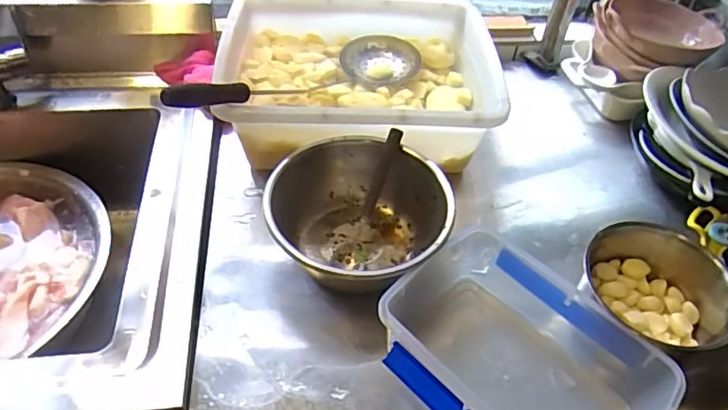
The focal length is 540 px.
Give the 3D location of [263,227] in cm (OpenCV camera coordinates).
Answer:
(-12.7, 2.8, 68.3)

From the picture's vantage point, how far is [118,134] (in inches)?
33.25

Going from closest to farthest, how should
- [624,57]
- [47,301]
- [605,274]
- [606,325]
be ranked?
[606,325] → [605,274] → [47,301] → [624,57]

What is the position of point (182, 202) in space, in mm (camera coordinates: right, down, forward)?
(-303, -4, 906)

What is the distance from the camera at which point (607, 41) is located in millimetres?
812

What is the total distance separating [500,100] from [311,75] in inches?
10.54

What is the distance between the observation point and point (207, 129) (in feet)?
2.720

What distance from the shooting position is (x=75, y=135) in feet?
2.758

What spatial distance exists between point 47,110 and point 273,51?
346 millimetres

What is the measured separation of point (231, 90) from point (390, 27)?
33.2 centimetres

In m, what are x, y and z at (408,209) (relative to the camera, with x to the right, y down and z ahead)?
(0.057, 0.006, 0.694)

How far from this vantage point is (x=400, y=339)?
1.701ft

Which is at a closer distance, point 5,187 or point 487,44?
point 487,44

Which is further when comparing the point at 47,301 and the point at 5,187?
the point at 5,187

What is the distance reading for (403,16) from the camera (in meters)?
0.862

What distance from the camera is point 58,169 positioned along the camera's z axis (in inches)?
33.87

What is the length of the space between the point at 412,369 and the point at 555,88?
613mm

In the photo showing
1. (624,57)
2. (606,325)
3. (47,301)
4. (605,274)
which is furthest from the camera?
(624,57)

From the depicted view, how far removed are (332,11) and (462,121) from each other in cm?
31.5

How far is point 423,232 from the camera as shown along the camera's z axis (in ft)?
2.237

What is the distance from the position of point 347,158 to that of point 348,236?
0.098 m

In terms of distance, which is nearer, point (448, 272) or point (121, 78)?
point (448, 272)

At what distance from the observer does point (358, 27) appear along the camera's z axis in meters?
0.859
